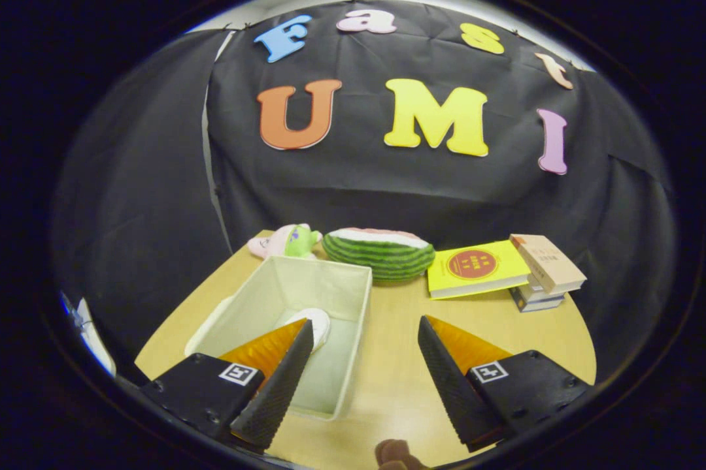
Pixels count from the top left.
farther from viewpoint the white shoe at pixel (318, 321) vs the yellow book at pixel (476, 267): The yellow book
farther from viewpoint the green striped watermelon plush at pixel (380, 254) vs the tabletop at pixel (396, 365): The green striped watermelon plush
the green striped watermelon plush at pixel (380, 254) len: 28.5 centimeters
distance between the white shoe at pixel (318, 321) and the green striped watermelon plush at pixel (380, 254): 21.9 centimeters
